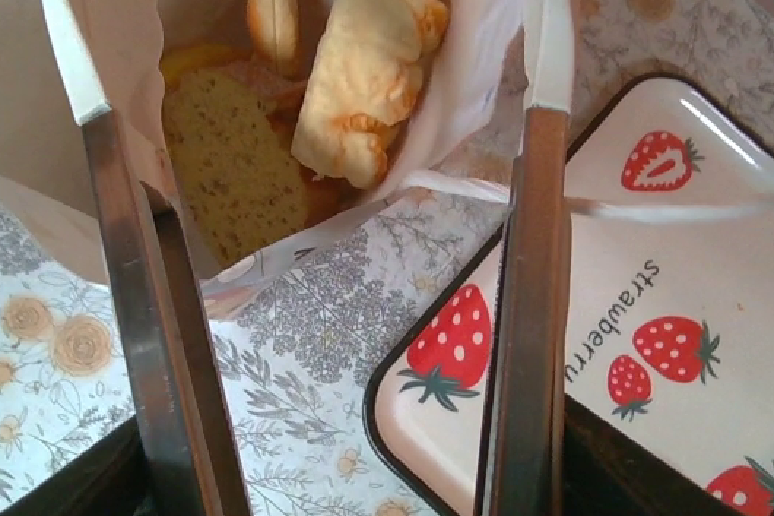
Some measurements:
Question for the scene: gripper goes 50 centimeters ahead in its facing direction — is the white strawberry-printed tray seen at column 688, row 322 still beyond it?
Nope
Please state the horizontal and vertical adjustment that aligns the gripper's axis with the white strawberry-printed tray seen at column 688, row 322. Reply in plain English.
Move 24.4 centimeters right and 16.8 centimeters down.
